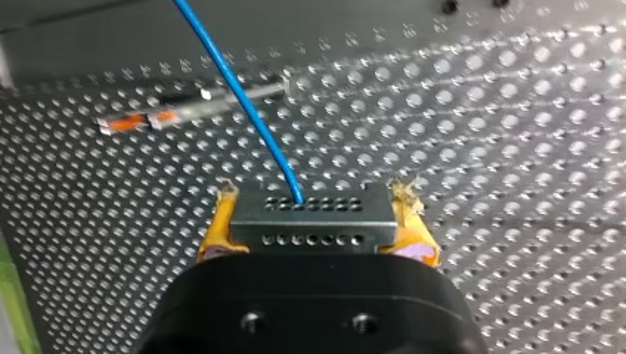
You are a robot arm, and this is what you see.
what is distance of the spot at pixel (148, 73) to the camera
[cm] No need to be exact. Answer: 38 cm.
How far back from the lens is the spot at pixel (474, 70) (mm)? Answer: 290 mm.
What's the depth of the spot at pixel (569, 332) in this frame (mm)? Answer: 325 mm.
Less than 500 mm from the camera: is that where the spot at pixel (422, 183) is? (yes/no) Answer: Yes.
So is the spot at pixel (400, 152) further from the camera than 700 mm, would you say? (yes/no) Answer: No.
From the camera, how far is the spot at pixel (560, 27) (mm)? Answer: 268 mm.
